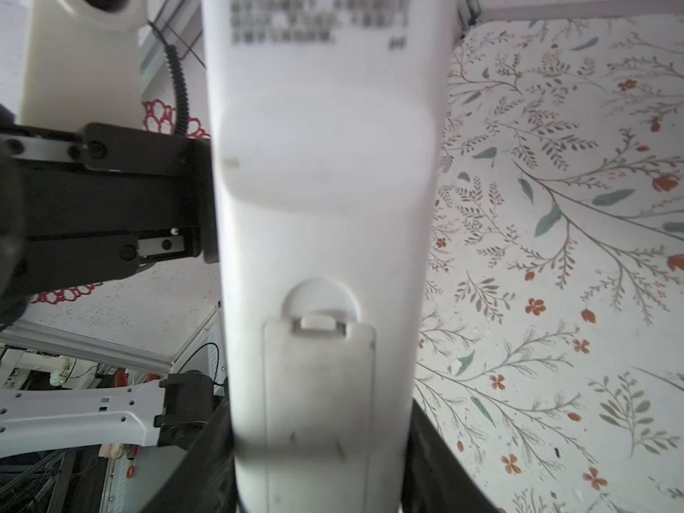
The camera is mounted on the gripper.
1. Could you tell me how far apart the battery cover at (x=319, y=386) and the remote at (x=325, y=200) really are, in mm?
About 37 mm apart.
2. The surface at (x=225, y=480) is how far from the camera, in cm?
Roughly 7.6 cm.
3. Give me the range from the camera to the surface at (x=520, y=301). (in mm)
The camera is 315 mm from the surface at (x=520, y=301).
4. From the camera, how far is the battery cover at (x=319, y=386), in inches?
Looks like 2.5 in.
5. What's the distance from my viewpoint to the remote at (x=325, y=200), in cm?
It's roughly 5.3 cm from the lens.
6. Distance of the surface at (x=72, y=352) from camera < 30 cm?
nope
